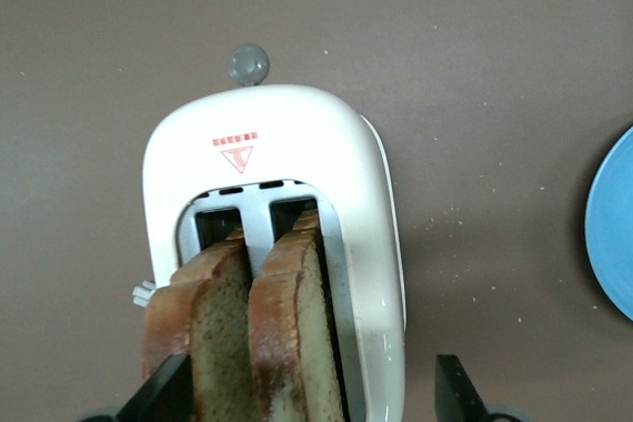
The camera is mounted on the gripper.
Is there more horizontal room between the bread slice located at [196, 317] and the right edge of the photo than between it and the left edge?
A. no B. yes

B

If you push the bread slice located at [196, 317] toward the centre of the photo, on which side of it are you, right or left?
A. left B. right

A

